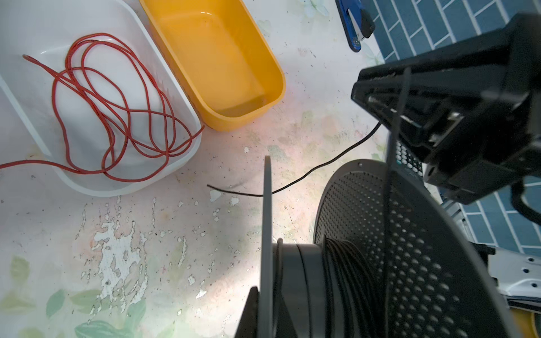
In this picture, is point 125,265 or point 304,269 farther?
point 125,265

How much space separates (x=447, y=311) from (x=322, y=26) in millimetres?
628

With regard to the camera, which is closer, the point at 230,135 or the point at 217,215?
the point at 217,215

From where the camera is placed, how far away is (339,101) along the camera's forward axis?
0.48 metres

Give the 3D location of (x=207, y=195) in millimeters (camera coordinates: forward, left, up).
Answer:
(318, 93, -18)

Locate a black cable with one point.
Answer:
[292, 183]

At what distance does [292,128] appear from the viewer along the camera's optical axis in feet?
1.34

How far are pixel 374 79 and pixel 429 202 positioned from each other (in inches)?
4.32

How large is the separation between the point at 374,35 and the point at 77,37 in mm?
803

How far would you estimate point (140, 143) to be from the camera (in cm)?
28.3

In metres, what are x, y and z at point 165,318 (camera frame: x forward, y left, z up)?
(0.268, 0.138, -0.176)

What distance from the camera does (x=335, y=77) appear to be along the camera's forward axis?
49.1cm

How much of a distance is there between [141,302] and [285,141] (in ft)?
1.13

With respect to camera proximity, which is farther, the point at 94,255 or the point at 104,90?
the point at 104,90

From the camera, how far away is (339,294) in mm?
105

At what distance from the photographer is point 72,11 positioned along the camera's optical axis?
0.26m

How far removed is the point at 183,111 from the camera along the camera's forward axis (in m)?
0.28

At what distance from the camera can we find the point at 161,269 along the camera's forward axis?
0.906 feet
